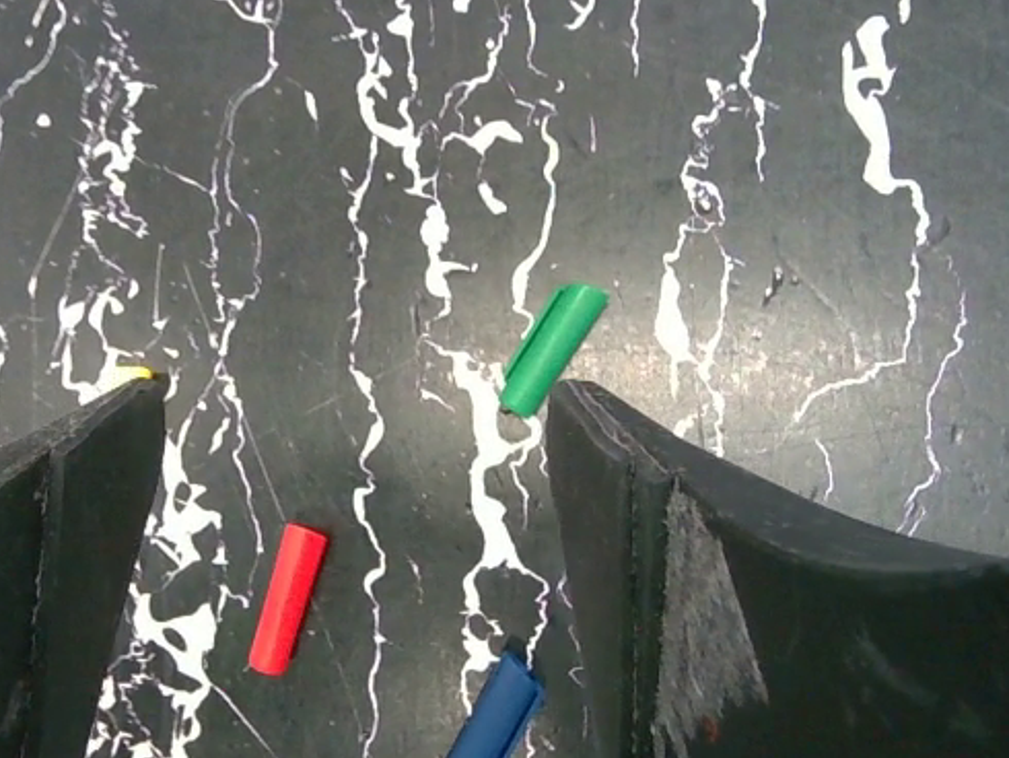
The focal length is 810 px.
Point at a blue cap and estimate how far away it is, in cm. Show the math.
Position in the image: (507, 703)
Edges: (471, 719), (516, 743)
Apparent span = sqrt((516 - 471)^2 + (743 - 719)^2) = 51 px
Real span ≈ 1.3 cm
Depth = focal length * real span / apparent span = 810 * 1.3 / 51 = 20.6 cm
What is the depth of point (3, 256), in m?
0.285
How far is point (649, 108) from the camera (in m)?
0.242
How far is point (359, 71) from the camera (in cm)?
26.6
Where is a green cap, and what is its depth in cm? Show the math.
Position in the image: (575, 305)
Edges: (506, 410), (589, 285)
Apparent span = sqrt((589 - 506)^2 + (410 - 285)^2) = 150 px
Real span ≈ 4.2 cm
Depth = focal length * real span / apparent span = 810 * 4.2 / 150 = 22.7 cm
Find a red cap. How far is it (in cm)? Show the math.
Position in the image: (301, 553)
Edges: (262, 673), (308, 528)
Apparent span = sqrt((308 - 262)^2 + (673 - 528)^2) = 152 px
Real span ≈ 4.2 cm
Depth = focal length * real span / apparent span = 810 * 4.2 / 152 = 22.4 cm
